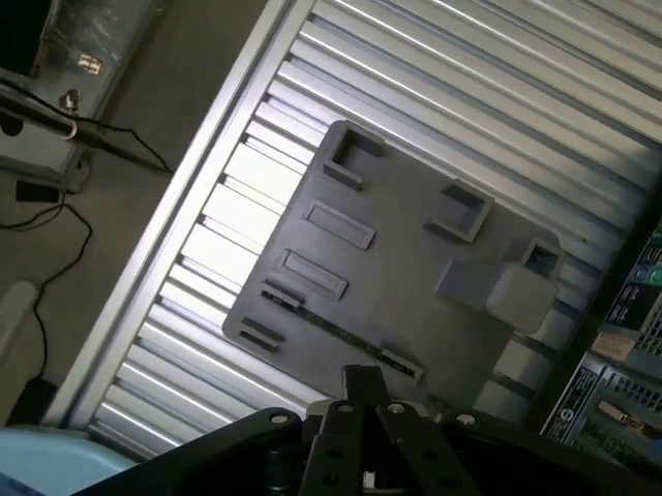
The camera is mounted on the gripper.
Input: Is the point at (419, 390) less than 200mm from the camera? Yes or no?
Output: No.
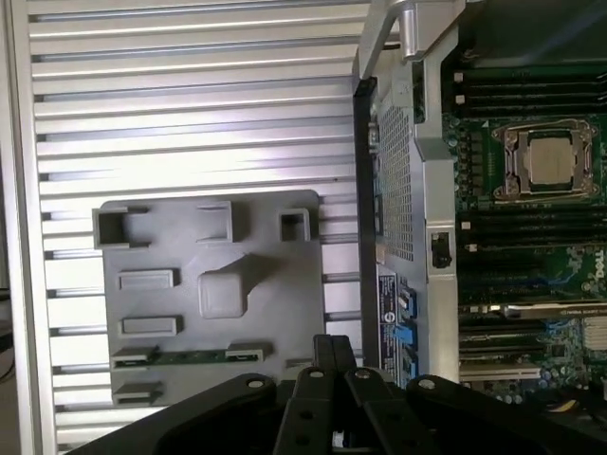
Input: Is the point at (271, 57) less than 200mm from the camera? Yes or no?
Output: No.
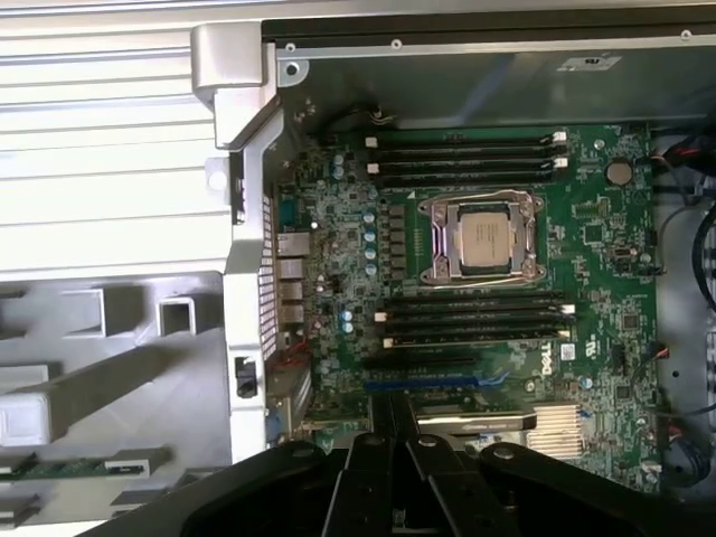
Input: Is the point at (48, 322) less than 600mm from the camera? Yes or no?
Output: Yes.
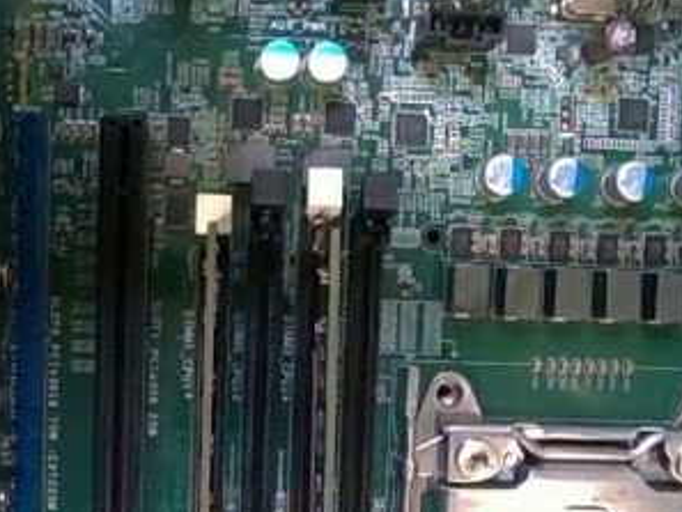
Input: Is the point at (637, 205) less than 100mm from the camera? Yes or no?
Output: No.
